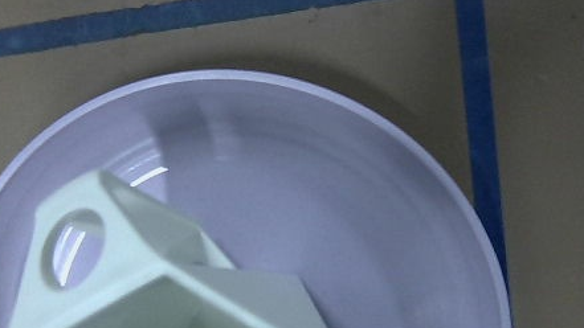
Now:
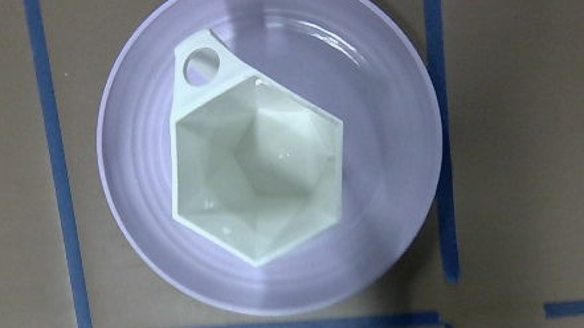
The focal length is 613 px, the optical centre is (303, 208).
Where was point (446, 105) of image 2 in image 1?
[505, 258]
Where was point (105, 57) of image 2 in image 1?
out of view
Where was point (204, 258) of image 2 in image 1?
out of view
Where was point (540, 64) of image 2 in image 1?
out of view
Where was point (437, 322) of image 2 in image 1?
out of view
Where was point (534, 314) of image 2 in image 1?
out of view
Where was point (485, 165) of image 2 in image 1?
out of view
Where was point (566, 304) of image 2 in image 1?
out of view
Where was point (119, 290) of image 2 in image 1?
out of view
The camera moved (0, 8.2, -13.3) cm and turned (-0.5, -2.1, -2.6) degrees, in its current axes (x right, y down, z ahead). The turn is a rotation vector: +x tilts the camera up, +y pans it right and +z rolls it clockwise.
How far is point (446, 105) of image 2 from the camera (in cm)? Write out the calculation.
Same point in image 1: (505, 258)
Lens distortion: small
Without the rotation = (505, 258) rotated by (0.5, 2.1, 2.6) degrees = (528, 263)
Parallax in y = 263 - 105 = 158 px
Pixels from centre = 263 - 208 = 55 px
Depth = (focal length × move down - pixels from centre × move ahead) / parallax = (613 × 8.2 - 55 × (-13.3)) / 158 = (5026.6 - (-731.5)) / 158 = 5758.1 / 158 = 36.4 cm
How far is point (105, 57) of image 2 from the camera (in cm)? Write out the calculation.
Same point in image 1: out of view, so can't triangulate
Depth by eye ≈ 37.5 cm
